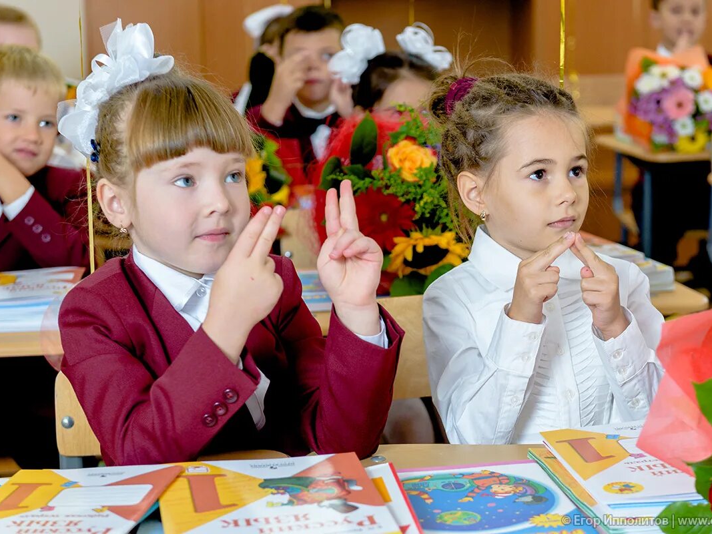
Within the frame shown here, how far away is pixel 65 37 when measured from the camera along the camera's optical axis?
3.34 m

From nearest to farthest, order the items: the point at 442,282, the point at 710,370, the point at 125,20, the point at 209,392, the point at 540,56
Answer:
the point at 710,370 → the point at 209,392 → the point at 442,282 → the point at 125,20 → the point at 540,56

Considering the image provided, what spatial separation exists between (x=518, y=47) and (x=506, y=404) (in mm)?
2464

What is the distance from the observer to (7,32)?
354 centimetres

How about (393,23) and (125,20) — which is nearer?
(125,20)

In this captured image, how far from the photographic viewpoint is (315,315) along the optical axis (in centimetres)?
202

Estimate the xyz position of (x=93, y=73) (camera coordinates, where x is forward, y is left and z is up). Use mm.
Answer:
(1336, 379, 279)

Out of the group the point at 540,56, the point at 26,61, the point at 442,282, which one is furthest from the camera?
the point at 540,56

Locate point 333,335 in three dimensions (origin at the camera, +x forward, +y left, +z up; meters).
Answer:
(1.18, 0.03, -0.09)

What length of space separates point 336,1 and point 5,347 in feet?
11.1

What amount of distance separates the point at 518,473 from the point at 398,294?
3.24 ft

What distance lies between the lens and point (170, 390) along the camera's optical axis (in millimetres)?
1093

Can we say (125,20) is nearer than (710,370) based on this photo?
No

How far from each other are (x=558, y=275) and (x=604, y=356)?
0.15 metres

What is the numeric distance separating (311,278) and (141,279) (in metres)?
0.99

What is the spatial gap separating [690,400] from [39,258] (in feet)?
7.00

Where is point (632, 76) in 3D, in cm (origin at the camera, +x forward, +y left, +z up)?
(514, -156, 107)

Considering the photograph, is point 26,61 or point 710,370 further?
point 26,61

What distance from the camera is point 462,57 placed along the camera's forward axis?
2.69 metres

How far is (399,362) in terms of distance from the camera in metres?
1.65

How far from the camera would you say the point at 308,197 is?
8.29 ft

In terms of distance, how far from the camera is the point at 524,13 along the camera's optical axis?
3604mm

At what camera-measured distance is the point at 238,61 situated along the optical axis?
175 inches
